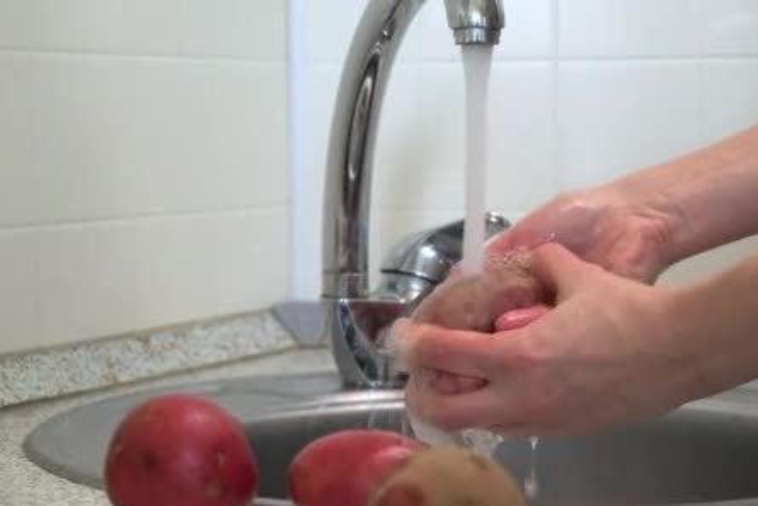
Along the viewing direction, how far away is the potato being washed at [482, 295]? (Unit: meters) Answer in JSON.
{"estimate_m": 1.26}
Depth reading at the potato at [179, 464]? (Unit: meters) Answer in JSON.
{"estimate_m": 1.15}
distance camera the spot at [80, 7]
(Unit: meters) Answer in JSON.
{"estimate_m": 1.60}
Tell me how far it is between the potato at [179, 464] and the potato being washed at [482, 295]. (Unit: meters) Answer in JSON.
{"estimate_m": 0.20}
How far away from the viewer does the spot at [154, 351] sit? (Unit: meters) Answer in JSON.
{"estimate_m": 1.67}
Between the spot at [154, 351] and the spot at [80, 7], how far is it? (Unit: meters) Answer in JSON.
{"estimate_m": 0.24}
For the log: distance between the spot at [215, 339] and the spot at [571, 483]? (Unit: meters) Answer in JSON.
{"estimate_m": 0.30}
